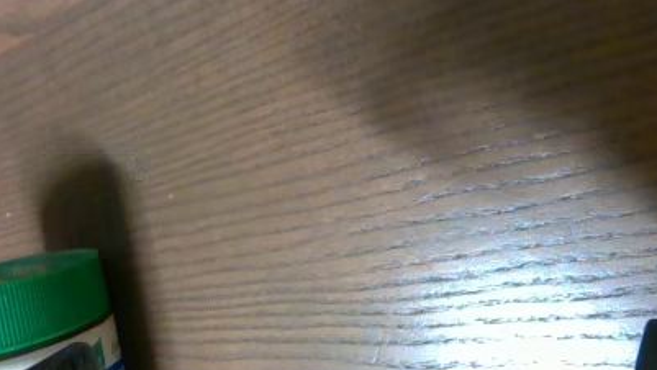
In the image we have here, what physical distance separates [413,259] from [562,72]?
0.064m

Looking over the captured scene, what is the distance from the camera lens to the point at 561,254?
0.432 ft

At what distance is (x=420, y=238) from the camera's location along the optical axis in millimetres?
150

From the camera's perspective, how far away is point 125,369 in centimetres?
22.5

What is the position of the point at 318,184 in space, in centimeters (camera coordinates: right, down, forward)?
(-0.3, 0.0, 16.4)

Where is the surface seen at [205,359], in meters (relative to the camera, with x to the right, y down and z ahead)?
(-0.046, 0.065, 0.201)

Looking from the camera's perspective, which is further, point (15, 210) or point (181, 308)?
point (15, 210)

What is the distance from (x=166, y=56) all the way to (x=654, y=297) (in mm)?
165

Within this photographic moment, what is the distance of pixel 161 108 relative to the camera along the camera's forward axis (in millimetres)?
192

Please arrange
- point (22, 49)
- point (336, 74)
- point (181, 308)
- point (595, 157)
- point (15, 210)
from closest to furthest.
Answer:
point (595, 157)
point (336, 74)
point (181, 308)
point (22, 49)
point (15, 210)

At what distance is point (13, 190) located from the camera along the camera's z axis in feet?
0.803

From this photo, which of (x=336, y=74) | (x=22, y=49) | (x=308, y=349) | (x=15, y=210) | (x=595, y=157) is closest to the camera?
(x=595, y=157)

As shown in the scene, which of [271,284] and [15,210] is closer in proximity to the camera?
[271,284]

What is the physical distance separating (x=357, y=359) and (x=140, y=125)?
0.114 meters

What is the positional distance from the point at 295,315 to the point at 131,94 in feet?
0.329

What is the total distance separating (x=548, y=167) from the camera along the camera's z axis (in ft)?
0.426

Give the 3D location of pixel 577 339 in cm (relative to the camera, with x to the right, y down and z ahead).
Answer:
(6.4, 4.0, 13.3)

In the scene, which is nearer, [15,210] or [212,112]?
[212,112]

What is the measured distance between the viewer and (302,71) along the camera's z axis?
161 mm

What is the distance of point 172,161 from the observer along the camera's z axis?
0.634 ft

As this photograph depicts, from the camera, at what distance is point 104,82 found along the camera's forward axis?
0.671ft

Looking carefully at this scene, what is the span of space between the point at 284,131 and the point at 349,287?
0.172 ft

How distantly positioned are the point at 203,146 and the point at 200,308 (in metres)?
0.060
